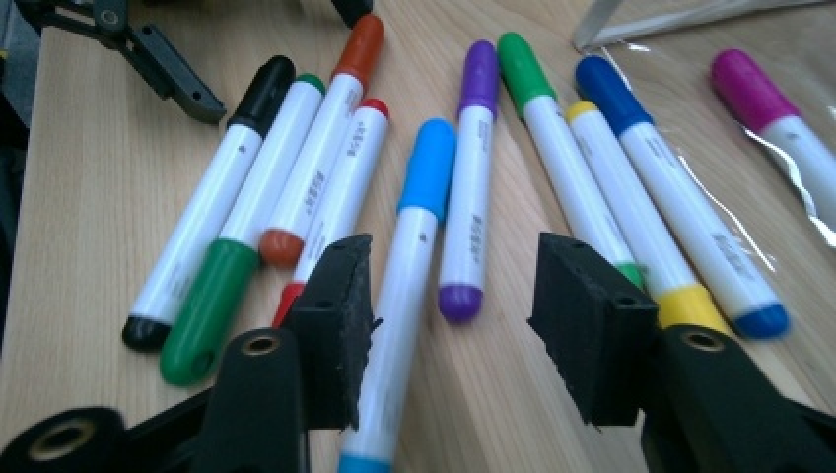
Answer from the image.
(1) If the image were rotated 180 degrees in its own plane, which side of the orange marker at (x=282, y=239) would the purple marker at (x=466, y=231) be on, right or left?
Solution: left
(2) In a copy of this image mirrored left-to-right, is the purple marker at (x=466, y=231) to the right or left of the blue-capped marker at (x=744, y=294)?
Solution: right
(3) Is the orange marker at (x=282, y=239)'s center x pixel coordinate greater than the blue-capped marker at (x=744, y=294)'s?
Solution: no
